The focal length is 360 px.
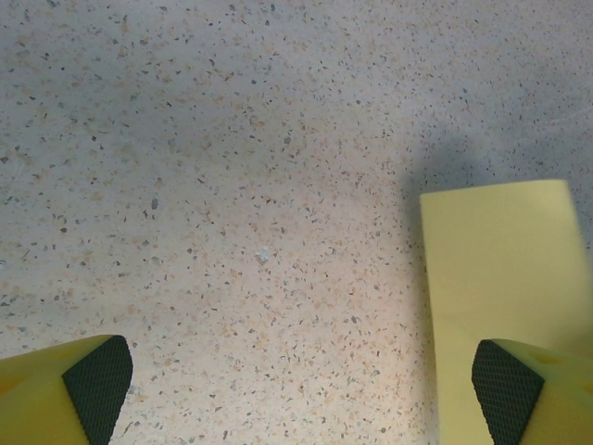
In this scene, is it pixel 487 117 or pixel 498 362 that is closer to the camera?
pixel 498 362

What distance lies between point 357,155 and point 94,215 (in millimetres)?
158

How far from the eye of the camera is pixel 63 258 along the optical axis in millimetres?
163

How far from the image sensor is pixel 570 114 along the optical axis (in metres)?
0.360

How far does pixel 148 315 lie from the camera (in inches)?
6.94

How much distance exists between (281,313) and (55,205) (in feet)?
0.412

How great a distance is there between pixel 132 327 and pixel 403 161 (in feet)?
0.657

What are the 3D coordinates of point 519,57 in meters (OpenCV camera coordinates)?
(0.207, -0.152, 0.331)

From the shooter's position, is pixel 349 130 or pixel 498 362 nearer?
pixel 498 362

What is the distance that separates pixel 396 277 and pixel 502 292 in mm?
64

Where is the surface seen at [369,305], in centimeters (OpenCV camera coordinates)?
(4.7, 5.4, 23.3)

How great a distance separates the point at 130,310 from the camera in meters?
0.173

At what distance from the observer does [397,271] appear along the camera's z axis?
24.6 centimetres

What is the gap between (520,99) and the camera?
32.6 cm

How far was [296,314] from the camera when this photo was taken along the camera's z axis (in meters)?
0.211

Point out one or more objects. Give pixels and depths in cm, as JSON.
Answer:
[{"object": "paper", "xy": [500, 269], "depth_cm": 22.0}]

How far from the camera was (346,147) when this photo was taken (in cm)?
23.7

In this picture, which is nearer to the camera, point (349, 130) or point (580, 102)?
point (349, 130)
